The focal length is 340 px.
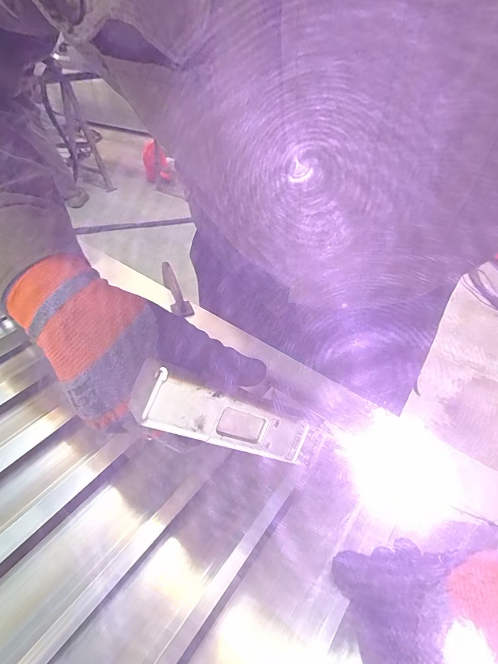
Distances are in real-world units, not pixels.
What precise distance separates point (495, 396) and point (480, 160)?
152.3 centimetres

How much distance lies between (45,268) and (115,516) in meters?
0.217

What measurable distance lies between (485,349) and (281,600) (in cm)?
162.7

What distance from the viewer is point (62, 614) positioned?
0.790 feet

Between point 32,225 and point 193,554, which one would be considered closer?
point 32,225

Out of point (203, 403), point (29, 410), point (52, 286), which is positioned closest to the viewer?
point (203, 403)

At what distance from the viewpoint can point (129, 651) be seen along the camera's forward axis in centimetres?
23.3

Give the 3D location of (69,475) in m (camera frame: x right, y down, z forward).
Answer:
(-0.163, 0.131, 0.312)

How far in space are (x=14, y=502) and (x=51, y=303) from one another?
204mm

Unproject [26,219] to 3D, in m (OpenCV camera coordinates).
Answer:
(-0.151, -0.077, 0.233)

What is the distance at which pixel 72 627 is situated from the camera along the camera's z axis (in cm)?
24.3

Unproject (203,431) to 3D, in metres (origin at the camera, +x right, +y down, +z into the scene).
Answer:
(-0.027, 0.058, 0.200)

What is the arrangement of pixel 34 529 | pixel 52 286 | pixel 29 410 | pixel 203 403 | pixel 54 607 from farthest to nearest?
pixel 29 410 > pixel 34 529 > pixel 54 607 > pixel 52 286 > pixel 203 403

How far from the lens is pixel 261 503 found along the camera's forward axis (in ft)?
0.960

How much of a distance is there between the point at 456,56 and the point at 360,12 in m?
0.048

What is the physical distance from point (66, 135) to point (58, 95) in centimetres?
2.8

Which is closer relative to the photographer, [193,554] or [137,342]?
[137,342]

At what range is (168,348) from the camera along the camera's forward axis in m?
0.230

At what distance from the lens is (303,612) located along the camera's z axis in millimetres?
251

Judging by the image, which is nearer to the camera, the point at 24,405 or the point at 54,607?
the point at 54,607

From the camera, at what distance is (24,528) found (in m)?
0.286

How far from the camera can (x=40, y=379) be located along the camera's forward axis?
40.7cm

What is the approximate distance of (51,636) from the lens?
0.768 feet
